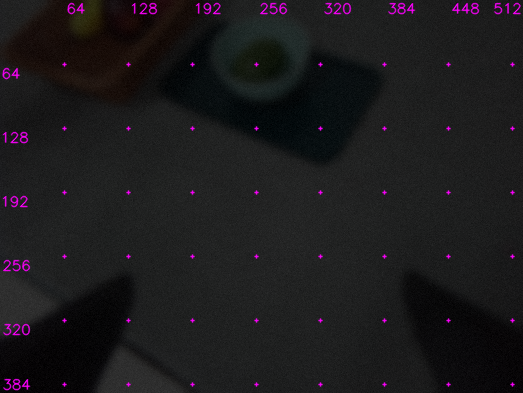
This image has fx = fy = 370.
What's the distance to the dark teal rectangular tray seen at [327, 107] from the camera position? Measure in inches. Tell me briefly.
Somewhere near 18.2 inches.

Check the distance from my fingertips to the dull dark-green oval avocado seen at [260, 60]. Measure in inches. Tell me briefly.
approx 14.6 inches

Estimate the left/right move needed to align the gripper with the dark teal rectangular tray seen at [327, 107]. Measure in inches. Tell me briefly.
About 2.9 inches right.

